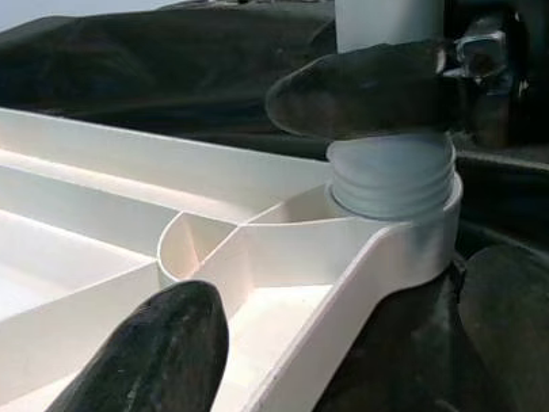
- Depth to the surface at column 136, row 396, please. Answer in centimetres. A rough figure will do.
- 6cm.
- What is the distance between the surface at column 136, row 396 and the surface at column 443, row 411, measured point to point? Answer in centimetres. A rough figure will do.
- 14cm.
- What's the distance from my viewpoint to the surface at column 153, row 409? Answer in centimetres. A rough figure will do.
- 6cm.
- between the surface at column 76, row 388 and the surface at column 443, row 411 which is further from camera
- The surface at column 443, row 411.
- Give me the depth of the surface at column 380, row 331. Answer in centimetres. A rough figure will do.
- 21cm.
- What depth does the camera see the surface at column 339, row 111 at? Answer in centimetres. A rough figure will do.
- 17cm.
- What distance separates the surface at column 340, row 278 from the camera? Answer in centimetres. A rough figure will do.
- 18cm.
